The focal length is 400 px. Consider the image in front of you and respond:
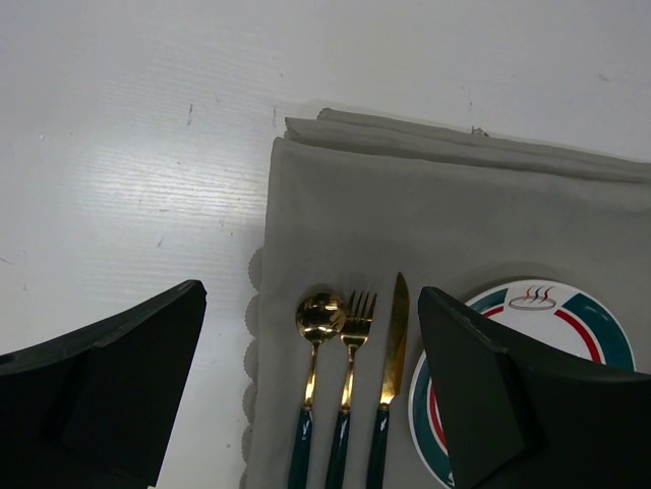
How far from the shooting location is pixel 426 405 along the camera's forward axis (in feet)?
1.083

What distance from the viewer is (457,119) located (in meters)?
0.322

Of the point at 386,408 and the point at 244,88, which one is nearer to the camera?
the point at 244,88

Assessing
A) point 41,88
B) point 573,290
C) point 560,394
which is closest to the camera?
point 560,394

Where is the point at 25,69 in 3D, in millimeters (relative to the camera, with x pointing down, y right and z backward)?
(-130, -218, -287)

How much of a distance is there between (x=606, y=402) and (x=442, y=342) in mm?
69

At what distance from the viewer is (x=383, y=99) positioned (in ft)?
1.031

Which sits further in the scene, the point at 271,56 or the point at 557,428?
the point at 271,56

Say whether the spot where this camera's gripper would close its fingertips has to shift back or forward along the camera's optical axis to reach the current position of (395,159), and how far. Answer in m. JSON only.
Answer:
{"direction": "forward", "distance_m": 0.145}

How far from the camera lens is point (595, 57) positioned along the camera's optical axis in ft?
1.075

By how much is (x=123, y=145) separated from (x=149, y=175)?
0.029 metres

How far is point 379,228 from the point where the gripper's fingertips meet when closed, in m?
0.176

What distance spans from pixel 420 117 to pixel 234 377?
0.259 meters

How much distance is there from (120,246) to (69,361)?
263 millimetres

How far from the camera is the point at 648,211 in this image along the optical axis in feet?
1.082

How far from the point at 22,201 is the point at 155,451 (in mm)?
277

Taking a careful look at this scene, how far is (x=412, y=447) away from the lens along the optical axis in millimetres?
343

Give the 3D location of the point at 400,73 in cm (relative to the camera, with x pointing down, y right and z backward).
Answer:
(-13.7, 5.9, -31.3)

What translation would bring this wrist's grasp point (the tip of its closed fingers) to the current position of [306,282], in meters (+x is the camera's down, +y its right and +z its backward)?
(0.010, -0.009, -0.164)

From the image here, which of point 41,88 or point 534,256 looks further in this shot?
point 534,256

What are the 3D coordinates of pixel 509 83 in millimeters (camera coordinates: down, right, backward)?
(-134, 149, -323)

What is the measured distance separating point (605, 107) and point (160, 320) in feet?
1.265

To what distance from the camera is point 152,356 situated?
105 mm

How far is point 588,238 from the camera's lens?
33.3 cm

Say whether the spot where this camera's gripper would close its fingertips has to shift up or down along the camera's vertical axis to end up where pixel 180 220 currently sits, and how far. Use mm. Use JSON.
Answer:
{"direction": "up", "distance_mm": 38}

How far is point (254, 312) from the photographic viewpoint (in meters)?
0.318

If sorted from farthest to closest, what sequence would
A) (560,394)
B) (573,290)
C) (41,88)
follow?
(573,290), (41,88), (560,394)
